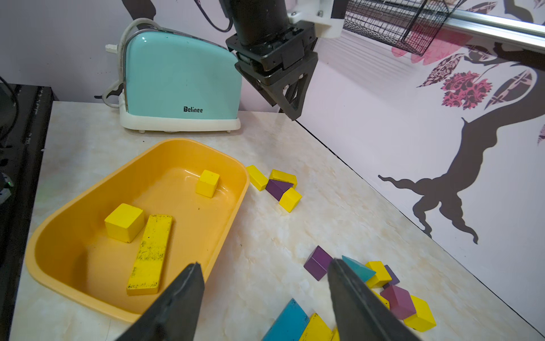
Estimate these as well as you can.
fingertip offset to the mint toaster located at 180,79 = left by 18.1 cm / up by 5.6 cm / forward by 36.4 cm
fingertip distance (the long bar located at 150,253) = 20.1 cm
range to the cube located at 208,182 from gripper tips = 25.5 cm
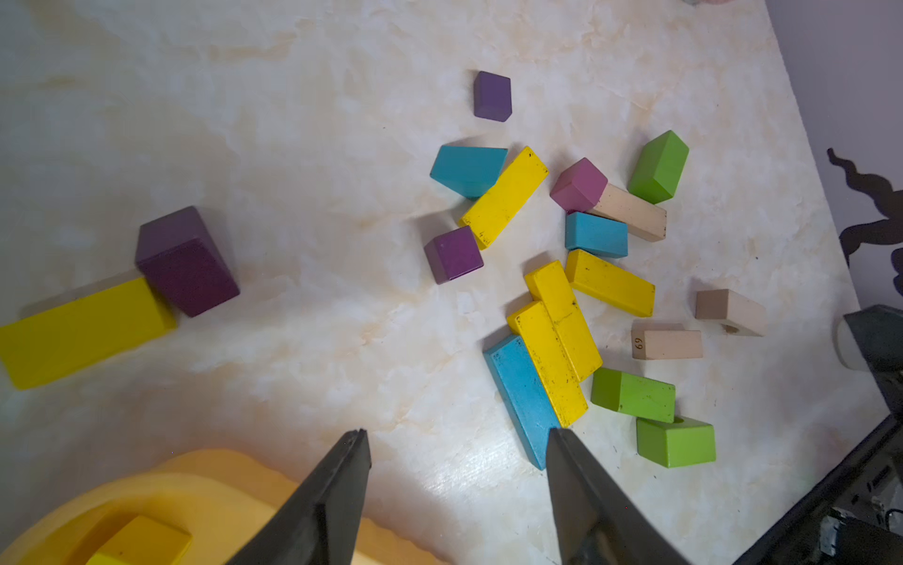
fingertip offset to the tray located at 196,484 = left by 10.3 cm / down by 4.0 cm / forward by 1.4 cm
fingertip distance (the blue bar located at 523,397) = 15.5 cm
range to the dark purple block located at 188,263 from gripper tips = 16.9 cm
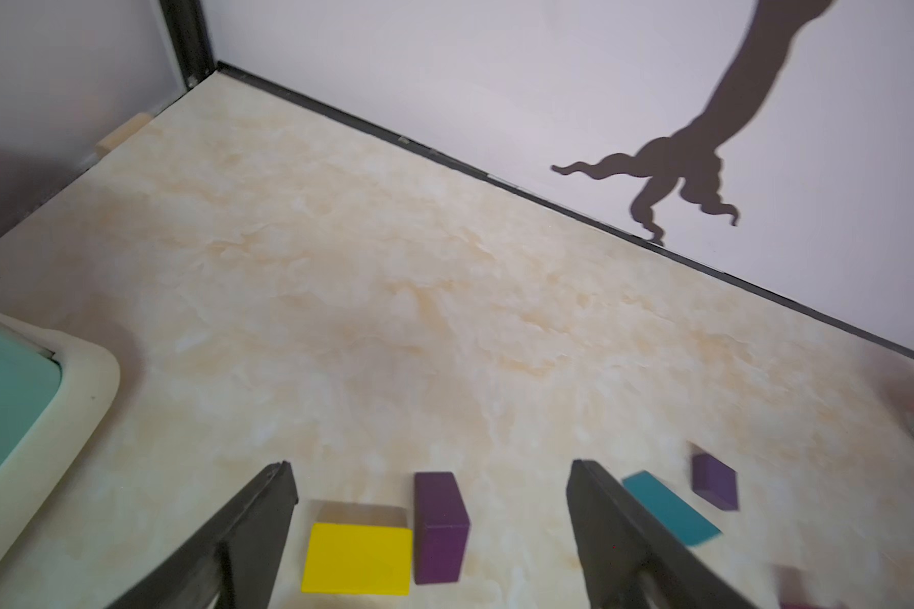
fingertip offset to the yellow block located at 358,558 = left by 4.0 cm / down by 12.8 cm / forward by 4.7 cm
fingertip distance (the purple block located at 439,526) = 13.3 cm
